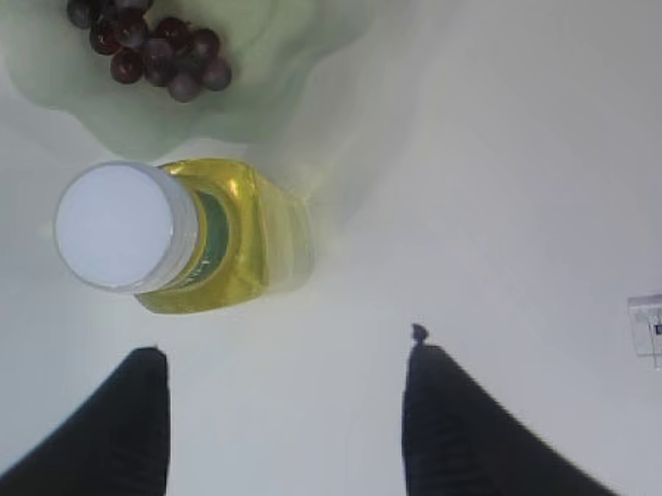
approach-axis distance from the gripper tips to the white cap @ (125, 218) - 0.10 m
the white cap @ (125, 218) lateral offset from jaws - 0.05 m to the left
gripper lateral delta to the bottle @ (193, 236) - 0.03 m to the left
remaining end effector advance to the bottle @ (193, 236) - 0.11 m
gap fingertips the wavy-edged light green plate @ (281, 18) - 0.34 m
